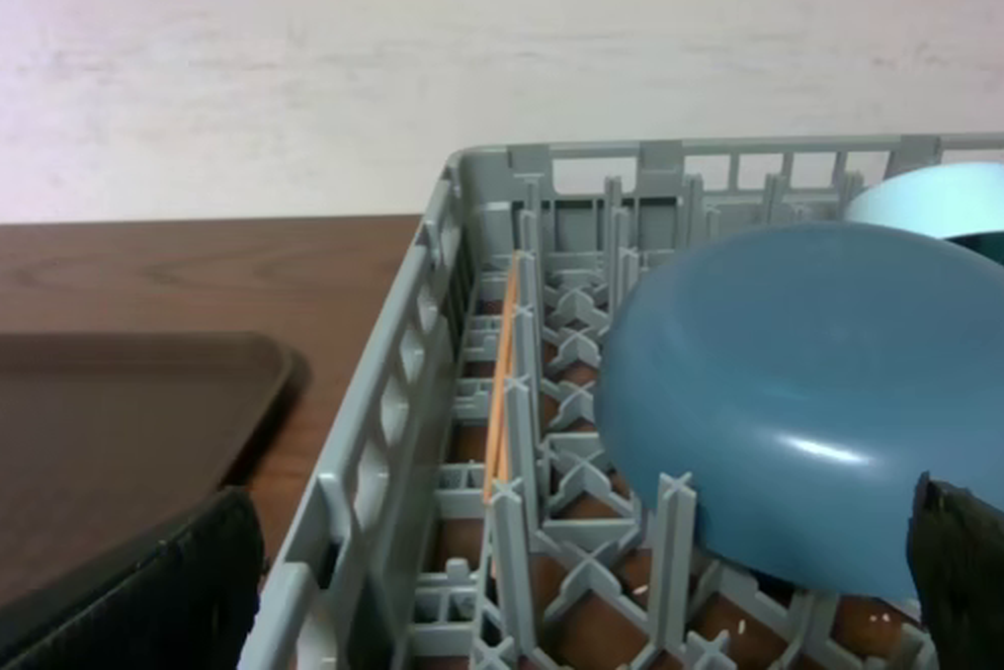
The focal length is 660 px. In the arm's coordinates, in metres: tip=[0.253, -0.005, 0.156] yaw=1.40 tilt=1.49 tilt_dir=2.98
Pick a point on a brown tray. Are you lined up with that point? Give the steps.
Brown tray: pixel (94, 426)
Where the gripper would land if lowered vertically: below the picture
Offset right in the picture ≈ -0.276 m
Offset up in the picture ≈ 0.215 m
Picture right, in the arm's axes = (cos(yaw), sin(yaw)) = (cos(1.40), sin(1.40)) = (0.170, 0.985)
Picture up, in the arm's axes = (-sin(yaw), cos(yaw)) = (-0.985, 0.170)
Move = offset right × picture right + offset up × picture up = -0.276 × (0.170, 0.985) + 0.215 × (-0.985, 0.170) = (-0.259, -0.235) m
Goal = tip + move = (0.253, -0.005) + (-0.259, -0.235) = (-0.006, -0.240) m
Distance to move = √((-0.259)² + (-0.235)²) = 0.350 m
Lined up (within 0.02 m)? 0.350 ≥ 0.02, so no
